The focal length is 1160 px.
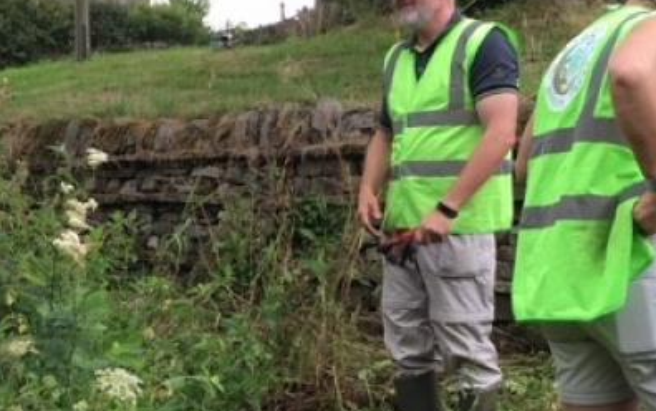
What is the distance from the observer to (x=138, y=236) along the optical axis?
7.11 meters

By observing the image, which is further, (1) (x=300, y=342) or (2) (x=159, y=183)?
(2) (x=159, y=183)

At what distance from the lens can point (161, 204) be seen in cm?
712

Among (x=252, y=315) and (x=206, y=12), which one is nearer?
(x=252, y=315)

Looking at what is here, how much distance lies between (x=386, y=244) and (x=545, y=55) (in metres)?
4.76

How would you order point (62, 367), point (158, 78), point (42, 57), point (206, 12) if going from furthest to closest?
point (206, 12) → point (42, 57) → point (158, 78) → point (62, 367)

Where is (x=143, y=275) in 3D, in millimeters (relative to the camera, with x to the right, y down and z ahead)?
(-1022, 388, 6349)

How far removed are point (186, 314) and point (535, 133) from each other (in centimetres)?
251

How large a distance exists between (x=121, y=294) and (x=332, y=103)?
2111mm

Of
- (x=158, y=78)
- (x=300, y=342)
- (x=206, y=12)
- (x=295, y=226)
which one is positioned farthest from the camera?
(x=206, y=12)

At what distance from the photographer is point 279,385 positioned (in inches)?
198

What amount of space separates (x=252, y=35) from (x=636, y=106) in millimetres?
17035

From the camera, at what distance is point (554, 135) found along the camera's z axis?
10.2ft

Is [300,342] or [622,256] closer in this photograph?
[622,256]

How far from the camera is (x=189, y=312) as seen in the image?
17.4 feet

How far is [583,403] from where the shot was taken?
10.2ft

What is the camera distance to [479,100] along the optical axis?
4116 mm

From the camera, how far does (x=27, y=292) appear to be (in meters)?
3.01

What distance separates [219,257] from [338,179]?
0.84 metres

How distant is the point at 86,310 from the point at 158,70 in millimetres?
8699

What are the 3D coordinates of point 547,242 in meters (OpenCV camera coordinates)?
(0.56, 0.10, 3.00)

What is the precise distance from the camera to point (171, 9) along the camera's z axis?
3846 cm

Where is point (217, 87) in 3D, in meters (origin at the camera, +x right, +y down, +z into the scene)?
(-0.85, -0.91, 8.89)
